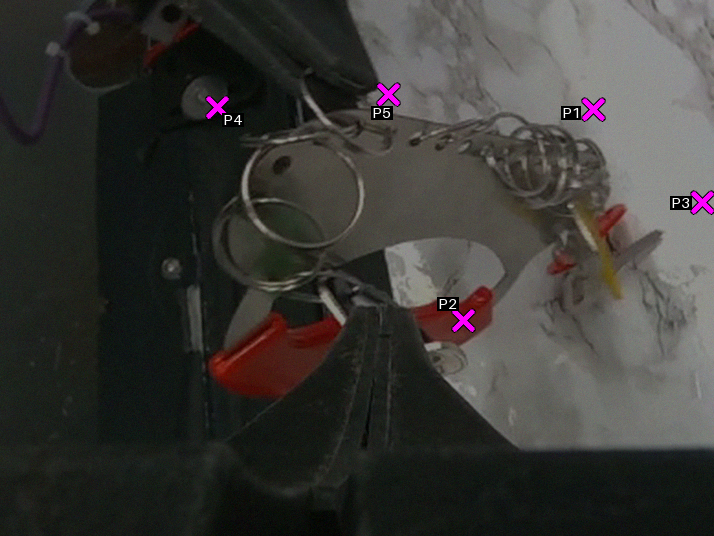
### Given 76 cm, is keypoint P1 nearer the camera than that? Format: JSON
{"result": true}

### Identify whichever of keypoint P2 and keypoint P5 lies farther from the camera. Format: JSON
{"result": "keypoint P5"}

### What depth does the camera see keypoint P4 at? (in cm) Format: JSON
{"result_cm": 40.6}

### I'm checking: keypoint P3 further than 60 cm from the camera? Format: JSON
{"result": false}

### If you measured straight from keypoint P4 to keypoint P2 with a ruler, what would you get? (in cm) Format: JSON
{"result_cm": 23.1}

